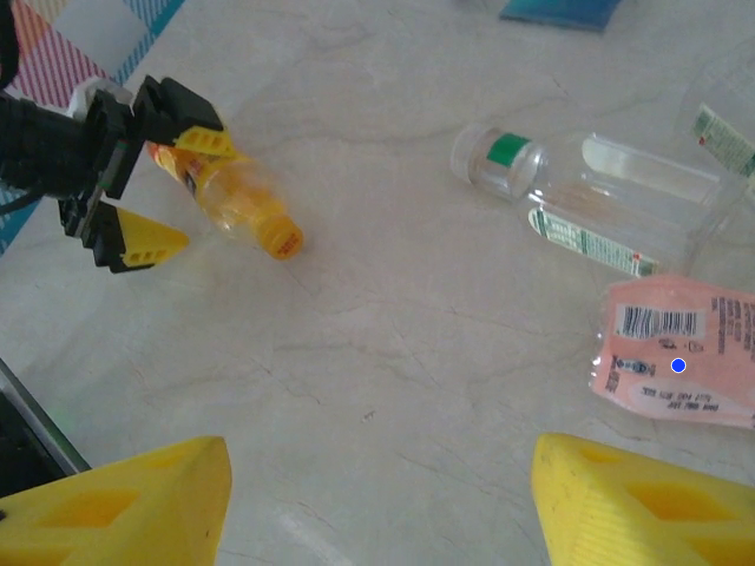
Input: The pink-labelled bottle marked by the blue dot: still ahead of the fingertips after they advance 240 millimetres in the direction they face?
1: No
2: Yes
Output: 1
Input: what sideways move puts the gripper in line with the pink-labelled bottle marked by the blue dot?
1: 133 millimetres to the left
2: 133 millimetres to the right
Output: 2
